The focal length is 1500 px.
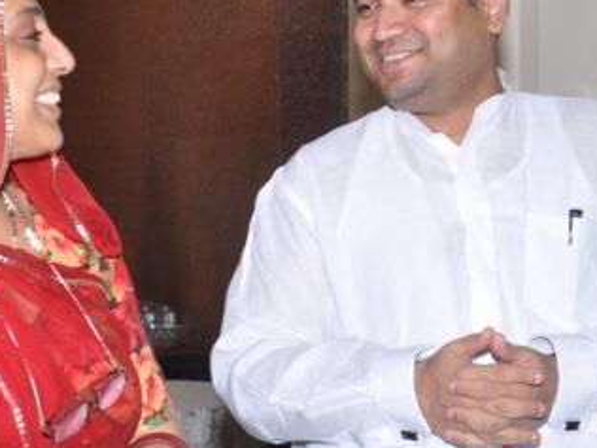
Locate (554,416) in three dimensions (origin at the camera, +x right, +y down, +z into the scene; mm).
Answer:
(355, 267, 2086)

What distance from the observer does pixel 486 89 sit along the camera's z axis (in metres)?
2.35

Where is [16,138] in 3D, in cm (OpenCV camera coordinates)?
(-36, -11, 188)

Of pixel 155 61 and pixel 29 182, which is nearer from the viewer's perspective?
pixel 29 182

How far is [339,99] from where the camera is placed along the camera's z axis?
207 inches

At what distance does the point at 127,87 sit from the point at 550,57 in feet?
8.62

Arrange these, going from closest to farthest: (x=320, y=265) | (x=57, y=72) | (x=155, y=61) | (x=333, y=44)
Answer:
(x=57, y=72) < (x=320, y=265) < (x=333, y=44) < (x=155, y=61)

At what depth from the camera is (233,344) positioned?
225 centimetres

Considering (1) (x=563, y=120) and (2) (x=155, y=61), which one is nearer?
(1) (x=563, y=120)

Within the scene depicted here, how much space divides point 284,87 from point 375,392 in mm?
3207

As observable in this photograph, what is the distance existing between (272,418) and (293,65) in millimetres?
3164

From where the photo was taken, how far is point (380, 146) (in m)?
2.34

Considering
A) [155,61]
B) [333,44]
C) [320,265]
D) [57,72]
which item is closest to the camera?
[57,72]

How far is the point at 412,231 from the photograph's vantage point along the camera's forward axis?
7.39ft

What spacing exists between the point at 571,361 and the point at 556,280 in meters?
0.18

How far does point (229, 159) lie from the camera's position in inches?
220

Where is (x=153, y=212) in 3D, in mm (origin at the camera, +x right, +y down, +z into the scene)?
(-608, -48, 6280)

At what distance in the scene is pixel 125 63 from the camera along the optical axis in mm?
6490

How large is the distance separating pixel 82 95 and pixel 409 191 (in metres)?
4.93

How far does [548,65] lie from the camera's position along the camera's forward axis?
4312mm

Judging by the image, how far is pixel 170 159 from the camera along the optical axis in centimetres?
607

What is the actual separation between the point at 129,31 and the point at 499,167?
4.38m
